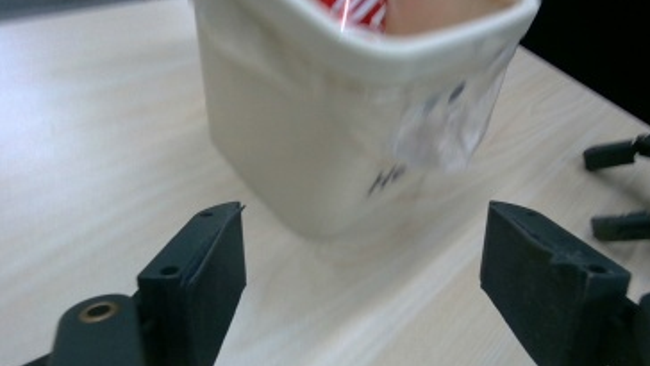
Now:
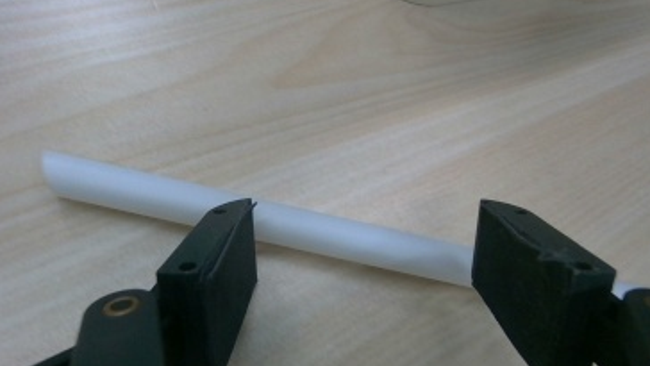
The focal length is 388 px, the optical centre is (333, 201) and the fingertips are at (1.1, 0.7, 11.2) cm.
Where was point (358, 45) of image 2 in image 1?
[287, 292]
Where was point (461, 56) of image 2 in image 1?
[357, 277]
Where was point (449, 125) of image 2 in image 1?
[356, 342]
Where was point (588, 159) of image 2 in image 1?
[449, 338]
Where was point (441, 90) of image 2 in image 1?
[347, 313]
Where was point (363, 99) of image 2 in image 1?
[297, 339]
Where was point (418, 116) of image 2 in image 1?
[335, 342]
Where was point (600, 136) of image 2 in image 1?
[456, 315]
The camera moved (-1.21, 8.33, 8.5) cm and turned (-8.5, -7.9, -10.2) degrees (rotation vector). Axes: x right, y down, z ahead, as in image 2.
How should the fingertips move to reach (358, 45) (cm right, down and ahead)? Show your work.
In image 1: (287, 292)
Lens distortion: small
Without the rotation = (287, 292) rotated by (8.5, 7.9, 10.2) degrees = (331, 228)
Shift in y = 228 - 45 = 183 px
Pixels from centre = 228 - 201 = 27 px
Depth = (focal length * move down - pixels from centre * move ahead) / shift = (388 * 8.33 - 27 * 8.5) / 183 = (3232.04 - 229.5) / 183 = 3002.54 / 183 = 16.4 cm
Right of the camera = (x - centre x) * depth / focal length = (358 - 333) * 16.4 / 388 = 1.1 cm
Down from the camera = (y - centre y) * depth / focal length = (45 - 201) * 16.4 / 388 = -6.6 cm
From the fingertips = (right, down, depth) - fingertips = (1.1, -6.6, 16.4) - (1.1, 0.7, 11.2) = (0.0, -7.3, 5.2) cm
Between the fingers? no
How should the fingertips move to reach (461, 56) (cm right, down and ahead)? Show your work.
In image 1: (357, 277)
Lens distortion: small
Without the rotation = (357, 277) rotated by (8.5, 7.9, 10.2) degrees = (402, 227)
Shift in y = 227 - 56 = 171 px
Pixels from centre = 227 - 201 = 26 px
Depth = (focal length * move down - pixels from centre * move ahead) / shift = (388 * 8.33 - 26 * 8.5) / 171 = (3232.04 - 221) / 171 = 3011.04 / 171 = 17.6 cm
Right of the camera = (x - centre x) * depth / focal length = (461 - 333) * 17.6 / 388 = 5.8 cm
Down from the camera = (y - centre y) * depth / focal length = (56 - 201) * 17.6 / 388 = -6.6 cm
From the fingertips = (right, down, depth) - fingertips = (5.8, -6.6, 17.6) - (1.1, 0.7, 11.2) = (4.7, -7.3, 6.4) cm
Between the fingers? no
